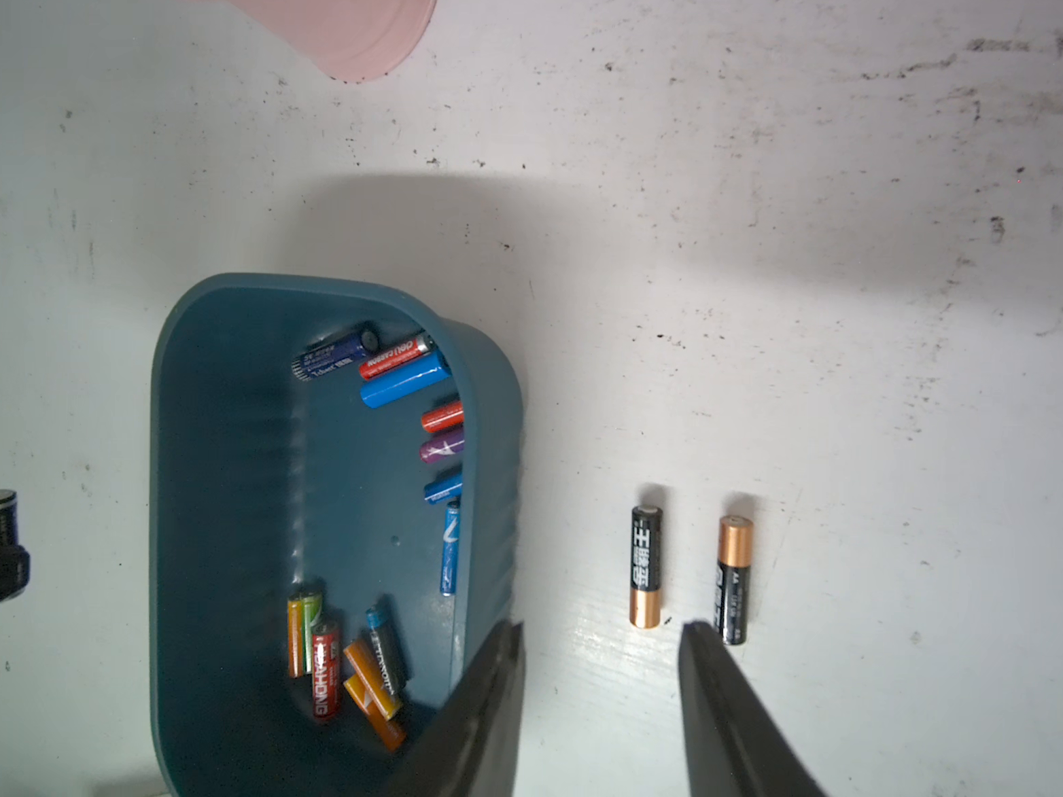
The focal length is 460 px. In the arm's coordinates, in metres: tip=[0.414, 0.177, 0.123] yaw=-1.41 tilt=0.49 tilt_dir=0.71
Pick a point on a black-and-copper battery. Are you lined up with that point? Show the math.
Black-and-copper battery: at (646, 518)
Going straight down, the gripper lands at: (662, 496)
Error right in the image ~ -0.005 m
Error up in the image ~ -0.006 m
Image right, in the arm's axes = (cos(yaw), sin(yaw)) = (cos(-1.41), sin(-1.41)) = (0.160, -0.987)
Image up, in the arm's axes = (-sin(yaw), cos(yaw)) = (0.987, 0.160)
Move = error right * image right + error up * image up = -0.005 * (0.160, -0.987) + (-0.006) * (0.987, 0.160) = (-0.007, 0.004) m
Goal = tip + move = (0.414, 0.177) + (-0.007, 0.004) = (0.407, 0.181) m
Length of the move = sqrt((-0.007)**2 + 0.004**2) = 0.008 m
Lined up (within 0.02 m)? 0.008 < 0.02, so yes
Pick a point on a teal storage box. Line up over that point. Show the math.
Teal storage box: at (287, 475)
Going straight down, the gripper lands at: (662, 496)
Error right in the image ~ -0.209 m
Error up in the image ~ -0.004 m
Image right, in the arm's axes = (cos(yaw), sin(yaw)) = (cos(-1.41), sin(-1.41)) = (0.160, -0.987)
Image up, in the arm's axes = (-sin(yaw), cos(yaw)) = (0.987, 0.160)
Move = error right * image right + error up * image up = -0.209 * (0.160, -0.987) + (-0.004) * (0.987, 0.160) = (-0.037, 0.206) m
Goal = tip + move = (0.414, 0.177) + (-0.037, 0.206) = (0.377, 0.383) m
Length of the move = sqrt((-0.037)**2 + 0.206**2) = 0.209 m
Already lined up (within 0.02 m)? 0.209 >= 0.02, so no
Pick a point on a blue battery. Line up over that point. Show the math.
Blue battery: at (423, 370)
Going straight down, the gripper lands at: (662, 496)
Error right in the image ~ -0.114 m
Error up in the image ~ 0.053 m
Image right, in the arm's axes = (cos(yaw), sin(yaw)) = (cos(-1.41), sin(-1.41)) = (0.160, -0.987)
Image up, in the arm's axes = (-sin(yaw), cos(yaw)) = (0.987, 0.160)
Move = error right * image right + error up * image up = -0.114 * (0.160, -0.987) + 0.053 * (0.987, 0.160) = (0.034, 0.121) m
Goal = tip + move = (0.414, 0.177) + (0.034, 0.121) = (0.448, 0.298) m
Length of the move = sqrt(0.034**2 + 0.121**2) = 0.126 m
Already lined up (within 0.02 m)? 0.126 >= 0.02, so no
